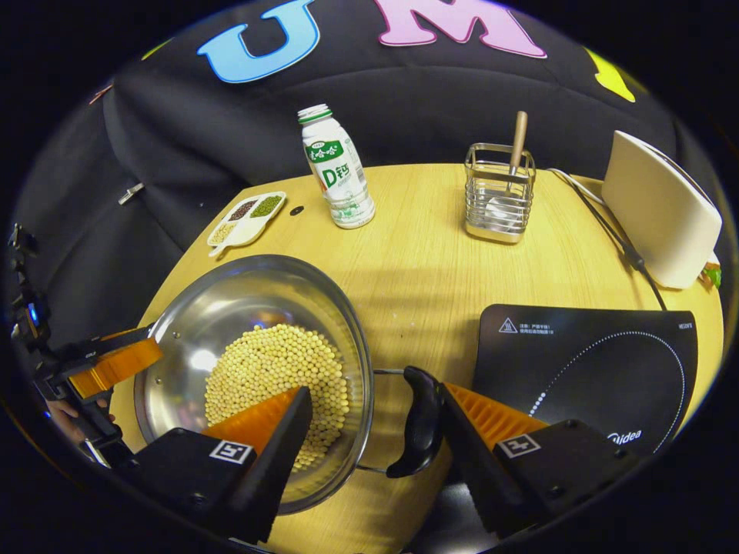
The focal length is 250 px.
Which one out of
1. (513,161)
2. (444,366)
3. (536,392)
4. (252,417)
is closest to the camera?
(252,417)

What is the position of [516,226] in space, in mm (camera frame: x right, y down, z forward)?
(173, -69, 248)

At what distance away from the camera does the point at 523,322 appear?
0.153m

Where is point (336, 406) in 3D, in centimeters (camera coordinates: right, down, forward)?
(-2.8, 12.6, 18.3)

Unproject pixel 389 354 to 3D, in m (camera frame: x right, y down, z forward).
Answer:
(0.019, 0.082, 0.221)

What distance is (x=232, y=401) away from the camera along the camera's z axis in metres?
0.199

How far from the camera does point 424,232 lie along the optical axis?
31.9 centimetres

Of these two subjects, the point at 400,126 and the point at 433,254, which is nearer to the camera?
the point at 433,254

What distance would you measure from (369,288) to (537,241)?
0.742ft

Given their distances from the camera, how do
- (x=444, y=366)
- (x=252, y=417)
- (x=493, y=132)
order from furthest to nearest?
(x=493, y=132), (x=444, y=366), (x=252, y=417)

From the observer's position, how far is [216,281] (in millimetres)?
242

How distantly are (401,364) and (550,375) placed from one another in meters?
0.131

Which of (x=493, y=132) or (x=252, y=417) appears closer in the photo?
(x=252, y=417)

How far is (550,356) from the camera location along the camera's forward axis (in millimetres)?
130

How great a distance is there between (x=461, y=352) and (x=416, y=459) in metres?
0.129

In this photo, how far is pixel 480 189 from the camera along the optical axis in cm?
24.8

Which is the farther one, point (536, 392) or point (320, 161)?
point (320, 161)

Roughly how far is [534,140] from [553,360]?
23.81 inches

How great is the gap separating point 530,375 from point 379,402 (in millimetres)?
126

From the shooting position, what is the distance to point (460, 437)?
8.5cm

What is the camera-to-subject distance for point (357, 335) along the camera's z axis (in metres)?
0.150

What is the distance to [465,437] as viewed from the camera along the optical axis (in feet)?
0.264

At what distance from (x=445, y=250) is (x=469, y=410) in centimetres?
22.4
